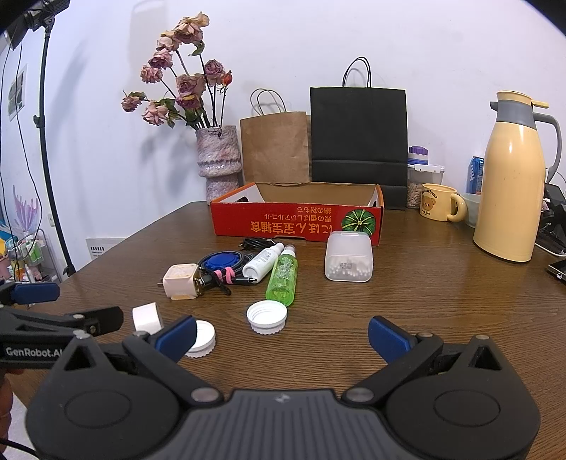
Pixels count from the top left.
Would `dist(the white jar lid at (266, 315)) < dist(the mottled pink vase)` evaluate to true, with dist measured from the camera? Yes.
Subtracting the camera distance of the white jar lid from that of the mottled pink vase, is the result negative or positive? Positive.
